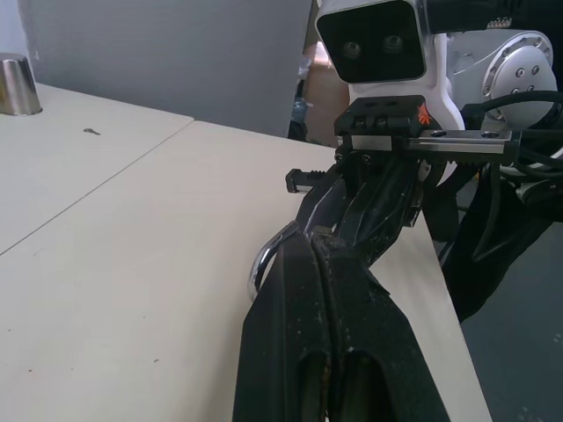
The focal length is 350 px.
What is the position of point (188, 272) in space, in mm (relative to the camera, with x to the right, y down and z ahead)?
(-77, 50, 288)

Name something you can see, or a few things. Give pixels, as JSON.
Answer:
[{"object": "shackle", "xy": [263, 256]}]

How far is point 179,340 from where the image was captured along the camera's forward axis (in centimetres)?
23.5

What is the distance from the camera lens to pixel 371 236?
0.124 meters

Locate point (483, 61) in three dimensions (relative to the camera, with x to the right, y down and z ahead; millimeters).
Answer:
(130, -98, 221)

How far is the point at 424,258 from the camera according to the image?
0.358m

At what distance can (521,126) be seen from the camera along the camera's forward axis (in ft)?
0.805

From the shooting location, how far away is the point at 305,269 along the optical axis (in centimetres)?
7.4

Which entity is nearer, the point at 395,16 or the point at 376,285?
the point at 376,285

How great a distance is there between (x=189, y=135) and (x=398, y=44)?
0.447 meters

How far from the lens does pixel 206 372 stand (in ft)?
0.720

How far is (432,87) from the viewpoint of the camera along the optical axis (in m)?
0.153

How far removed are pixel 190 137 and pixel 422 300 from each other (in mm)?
394

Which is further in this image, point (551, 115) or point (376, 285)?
point (551, 115)

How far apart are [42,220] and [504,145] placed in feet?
1.155

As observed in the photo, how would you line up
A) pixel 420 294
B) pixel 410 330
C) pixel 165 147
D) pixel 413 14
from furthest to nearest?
pixel 165 147 → pixel 420 294 → pixel 413 14 → pixel 410 330

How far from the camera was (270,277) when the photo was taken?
0.243ft

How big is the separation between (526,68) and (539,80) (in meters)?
0.014
